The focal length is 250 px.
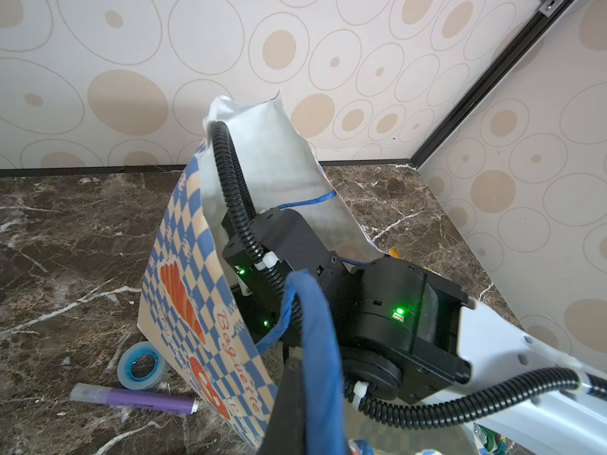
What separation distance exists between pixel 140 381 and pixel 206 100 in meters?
0.40

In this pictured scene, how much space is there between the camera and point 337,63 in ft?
1.55

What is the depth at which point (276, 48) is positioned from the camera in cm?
41.1

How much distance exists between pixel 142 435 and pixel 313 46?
0.56 metres

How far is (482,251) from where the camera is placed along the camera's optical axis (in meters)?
0.71

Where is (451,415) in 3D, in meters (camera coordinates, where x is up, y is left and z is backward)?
(-0.096, -0.081, -0.139)

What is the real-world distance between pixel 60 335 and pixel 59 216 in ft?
0.54

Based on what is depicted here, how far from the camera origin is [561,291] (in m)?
0.58

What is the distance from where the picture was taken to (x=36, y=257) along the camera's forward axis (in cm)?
33.3

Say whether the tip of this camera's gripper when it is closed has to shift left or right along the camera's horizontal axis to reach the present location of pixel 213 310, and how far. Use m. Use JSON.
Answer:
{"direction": "left", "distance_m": 0.048}

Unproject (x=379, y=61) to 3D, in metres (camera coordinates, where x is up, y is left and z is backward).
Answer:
(0.307, -0.151, -0.502)

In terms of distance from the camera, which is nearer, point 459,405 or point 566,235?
point 459,405

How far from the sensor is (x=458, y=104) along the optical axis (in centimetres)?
69.3

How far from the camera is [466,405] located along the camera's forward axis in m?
0.14

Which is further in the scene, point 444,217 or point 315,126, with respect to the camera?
point 444,217

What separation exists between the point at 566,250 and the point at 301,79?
66.6 centimetres

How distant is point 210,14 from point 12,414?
489 millimetres

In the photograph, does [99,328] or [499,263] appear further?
[499,263]

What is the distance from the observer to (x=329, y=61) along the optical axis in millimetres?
466

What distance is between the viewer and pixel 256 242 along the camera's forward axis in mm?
150

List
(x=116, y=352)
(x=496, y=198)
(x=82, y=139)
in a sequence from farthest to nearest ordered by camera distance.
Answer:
(x=496, y=198) > (x=82, y=139) > (x=116, y=352)

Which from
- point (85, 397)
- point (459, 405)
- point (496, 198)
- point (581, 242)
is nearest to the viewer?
point (459, 405)

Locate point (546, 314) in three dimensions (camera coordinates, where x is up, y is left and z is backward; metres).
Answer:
(-0.193, -0.578, -0.605)

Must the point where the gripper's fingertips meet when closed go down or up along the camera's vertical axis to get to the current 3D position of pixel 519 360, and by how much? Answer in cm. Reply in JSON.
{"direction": "down", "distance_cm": 2.7}

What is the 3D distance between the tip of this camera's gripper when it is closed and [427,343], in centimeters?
9.2

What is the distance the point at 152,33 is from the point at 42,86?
0.524 ft

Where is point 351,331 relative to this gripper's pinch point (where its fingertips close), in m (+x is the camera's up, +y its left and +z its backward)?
(-0.010, -0.030, -0.063)
